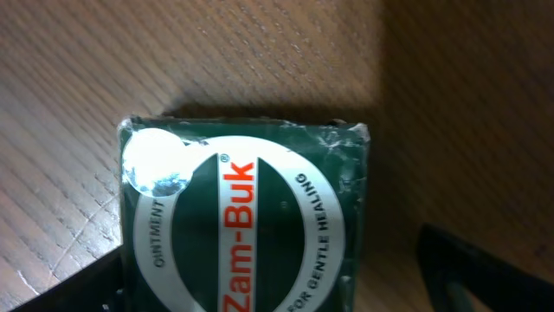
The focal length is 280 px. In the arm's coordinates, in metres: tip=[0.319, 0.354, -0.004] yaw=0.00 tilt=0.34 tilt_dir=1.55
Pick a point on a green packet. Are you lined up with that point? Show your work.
Green packet: pixel (243, 189)
Spot straight below the gripper: (273, 258)
Gap right in the picture ≈ -0.008 m
Gap up in the picture ≈ 0.028 m
Picture right, in the arm's axes = (cos(yaw), sin(yaw)) = (cos(0.00), sin(0.00)) = (1.000, 0.000)
Picture up, in the arm's axes = (-sin(yaw), cos(yaw)) = (0.000, 1.000)
Move = gap right · picture right + gap up · picture up = -0.008 · (1.000, 0.000) + 0.028 · (0.000, 1.000) = (-0.008, 0.028) m
New position = tip + move = (0.319, 0.354) + (-0.008, 0.028) = (0.311, 0.382) m
Length of the move = √((-0.008)² + 0.028²) = 0.029 m
Lined up (within 0.02 m)? 0.029 ≥ 0.02, so no
